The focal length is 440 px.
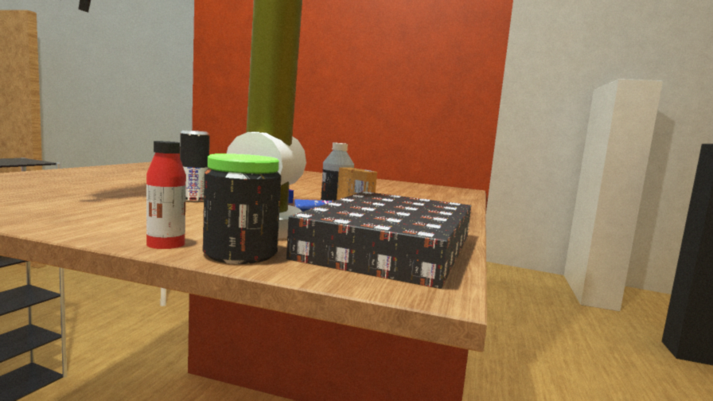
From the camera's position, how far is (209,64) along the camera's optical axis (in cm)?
161.1

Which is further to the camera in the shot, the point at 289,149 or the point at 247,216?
the point at 289,149

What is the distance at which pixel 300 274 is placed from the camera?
495 mm

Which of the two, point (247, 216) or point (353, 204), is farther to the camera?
point (353, 204)

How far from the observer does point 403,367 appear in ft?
5.127

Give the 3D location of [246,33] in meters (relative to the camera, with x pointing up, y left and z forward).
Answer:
(0.583, 0.386, 1.555)

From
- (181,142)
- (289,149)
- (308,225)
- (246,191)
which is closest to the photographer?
(246,191)

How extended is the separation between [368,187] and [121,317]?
2007mm

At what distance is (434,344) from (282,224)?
1075mm

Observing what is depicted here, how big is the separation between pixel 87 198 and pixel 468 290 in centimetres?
69.9

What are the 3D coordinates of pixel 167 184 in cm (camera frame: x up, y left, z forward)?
(2.0, 22.7, 53.4)

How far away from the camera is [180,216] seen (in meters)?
0.552

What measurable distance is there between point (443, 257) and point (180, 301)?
2.375 metres

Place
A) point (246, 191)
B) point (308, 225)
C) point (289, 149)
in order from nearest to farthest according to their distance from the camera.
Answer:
point (246, 191), point (308, 225), point (289, 149)

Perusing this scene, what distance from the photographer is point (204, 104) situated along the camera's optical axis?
1638 millimetres

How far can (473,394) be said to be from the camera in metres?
1.840

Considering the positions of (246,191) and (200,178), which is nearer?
(246,191)

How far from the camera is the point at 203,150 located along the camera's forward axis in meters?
0.839

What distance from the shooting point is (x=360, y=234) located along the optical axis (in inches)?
19.89

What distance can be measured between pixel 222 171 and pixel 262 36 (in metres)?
0.212

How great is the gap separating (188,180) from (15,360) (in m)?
1.622

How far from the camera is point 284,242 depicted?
0.620 meters

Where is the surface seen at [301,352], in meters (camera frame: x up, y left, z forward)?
(-0.572, 0.208, 1.669)
